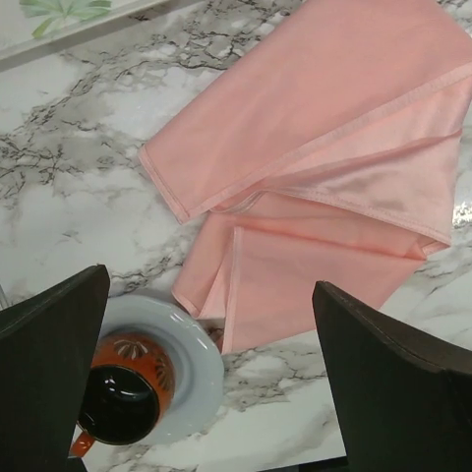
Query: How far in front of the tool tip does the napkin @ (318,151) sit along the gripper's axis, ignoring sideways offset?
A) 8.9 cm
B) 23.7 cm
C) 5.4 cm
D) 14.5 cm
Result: D
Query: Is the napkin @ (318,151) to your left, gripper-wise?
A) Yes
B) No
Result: B
